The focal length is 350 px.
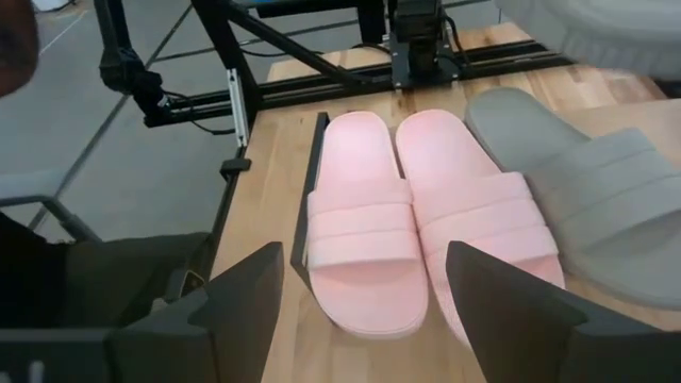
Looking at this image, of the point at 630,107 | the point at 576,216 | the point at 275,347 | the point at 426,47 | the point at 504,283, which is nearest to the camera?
the point at 504,283

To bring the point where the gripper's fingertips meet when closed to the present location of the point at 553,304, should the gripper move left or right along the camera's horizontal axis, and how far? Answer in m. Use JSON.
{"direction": "right", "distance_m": 0.031}

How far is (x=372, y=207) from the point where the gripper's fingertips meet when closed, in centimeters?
17.0

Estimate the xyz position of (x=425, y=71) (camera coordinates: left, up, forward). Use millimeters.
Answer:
(-171, 237, 668)

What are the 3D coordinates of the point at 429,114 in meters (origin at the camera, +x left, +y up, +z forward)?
(-0.100, 0.086, 0.373)

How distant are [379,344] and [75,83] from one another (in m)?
4.016

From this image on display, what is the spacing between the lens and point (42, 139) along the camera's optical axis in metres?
2.760

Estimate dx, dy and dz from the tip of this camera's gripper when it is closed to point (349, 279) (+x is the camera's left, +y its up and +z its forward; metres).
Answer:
(0.001, -0.047, 0.154)

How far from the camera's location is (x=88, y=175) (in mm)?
2219

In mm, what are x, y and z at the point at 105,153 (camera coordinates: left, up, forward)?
(1572, 271, 2314)

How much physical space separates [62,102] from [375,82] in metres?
3.549

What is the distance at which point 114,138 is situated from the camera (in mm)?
2408

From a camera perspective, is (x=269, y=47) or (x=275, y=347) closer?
(x=275, y=347)

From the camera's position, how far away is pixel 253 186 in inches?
24.64

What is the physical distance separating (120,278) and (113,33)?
17.00 inches

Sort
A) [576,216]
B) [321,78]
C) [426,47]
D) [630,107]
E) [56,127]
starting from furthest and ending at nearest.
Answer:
1. [56,127]
2. [321,78]
3. [426,47]
4. [630,107]
5. [576,216]

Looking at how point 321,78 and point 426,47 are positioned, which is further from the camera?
point 321,78

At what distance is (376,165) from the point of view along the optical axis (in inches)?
13.13

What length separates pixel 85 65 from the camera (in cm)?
343.1

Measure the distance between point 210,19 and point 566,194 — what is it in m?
0.602

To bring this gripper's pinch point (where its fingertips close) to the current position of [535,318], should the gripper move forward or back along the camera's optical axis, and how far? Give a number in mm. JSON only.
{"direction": "back", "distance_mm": 42}

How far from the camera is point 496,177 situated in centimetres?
27.2

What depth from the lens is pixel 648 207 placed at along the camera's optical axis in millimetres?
233

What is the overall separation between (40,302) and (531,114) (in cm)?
70.8

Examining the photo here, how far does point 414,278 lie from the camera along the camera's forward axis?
255 mm

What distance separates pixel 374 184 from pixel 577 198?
15.3 cm
